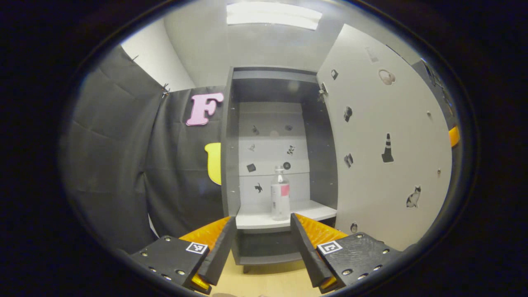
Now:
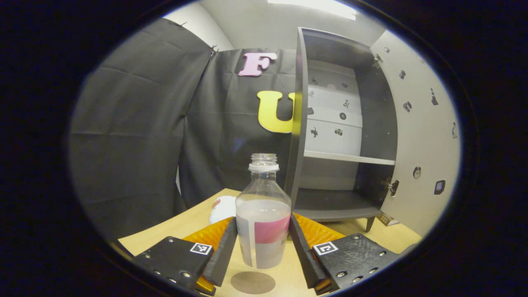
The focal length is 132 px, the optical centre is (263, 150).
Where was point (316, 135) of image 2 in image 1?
[261, 191]
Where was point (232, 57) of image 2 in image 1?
[181, 101]
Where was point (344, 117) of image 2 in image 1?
[288, 166]
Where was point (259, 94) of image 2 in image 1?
[206, 147]
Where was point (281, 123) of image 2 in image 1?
hidden
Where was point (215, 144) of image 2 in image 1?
[175, 198]
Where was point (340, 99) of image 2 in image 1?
[284, 146]
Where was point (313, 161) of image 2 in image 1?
hidden
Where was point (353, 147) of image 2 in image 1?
[301, 194]
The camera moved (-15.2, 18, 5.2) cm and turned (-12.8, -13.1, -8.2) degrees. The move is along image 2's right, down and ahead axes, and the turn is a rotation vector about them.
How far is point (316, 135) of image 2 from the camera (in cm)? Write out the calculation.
Match in image 1: (261, 191)
Lens distortion: too large to triangulate
Estimated depth ≈ 63.2 cm
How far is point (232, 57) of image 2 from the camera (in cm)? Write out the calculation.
Match in image 1: (181, 101)
Lens distortion: too large to triangulate
Estimated depth ≈ 87.8 cm
